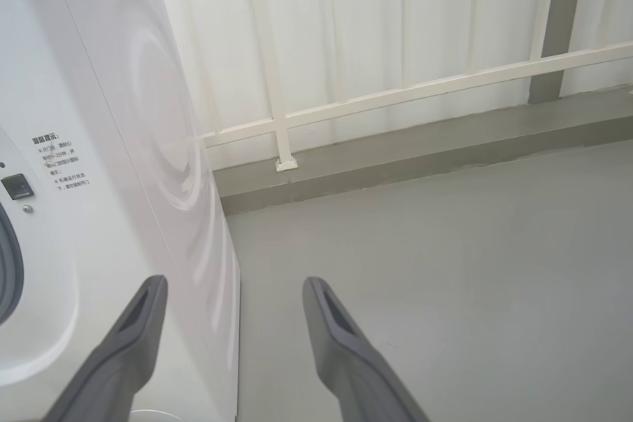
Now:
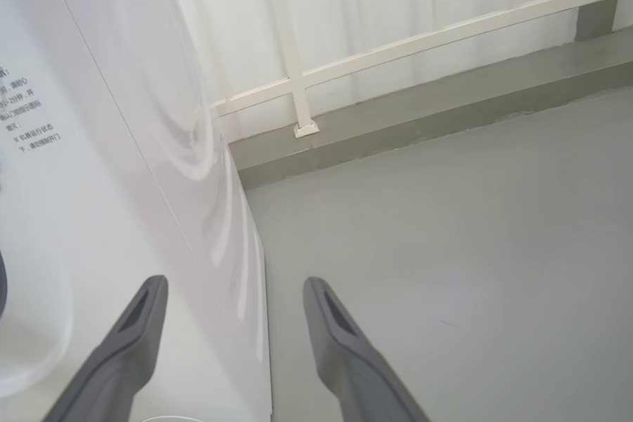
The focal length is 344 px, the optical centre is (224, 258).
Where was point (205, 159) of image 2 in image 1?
[194, 191]
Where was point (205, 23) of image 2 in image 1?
[202, 63]
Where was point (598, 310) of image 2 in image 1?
[516, 340]
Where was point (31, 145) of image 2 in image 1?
[66, 186]
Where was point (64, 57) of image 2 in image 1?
[98, 127]
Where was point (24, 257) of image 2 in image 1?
[41, 267]
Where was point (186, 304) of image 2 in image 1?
[170, 312]
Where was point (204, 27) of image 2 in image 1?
[201, 66]
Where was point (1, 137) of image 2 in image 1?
[43, 177]
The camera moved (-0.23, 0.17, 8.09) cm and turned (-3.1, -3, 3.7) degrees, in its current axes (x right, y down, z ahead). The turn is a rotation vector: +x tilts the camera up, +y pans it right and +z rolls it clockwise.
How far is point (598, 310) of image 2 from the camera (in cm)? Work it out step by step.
Same point in image 1: (516, 340)
Lens distortion: too large to triangulate
Estimated depth ≈ 45.9 cm
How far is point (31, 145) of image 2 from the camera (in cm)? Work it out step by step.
Same point in image 1: (66, 186)
Lens distortion: small
Without the rotation = (66, 186) rotated by (3.1, 3, -3.7) degrees = (81, 178)
Shift in x = 81 - 31 = 50 px
Pixels from centre = 81 - 224 = -143 px
Depth = (focal length × move right - pixels from centre × move ahead) / shift = (344 × (-0.23) - (-143) × 8.09) / 50 = (-79.12 - (-1156.87)) / 50 = 1077.75 / 50 = 21.6 cm
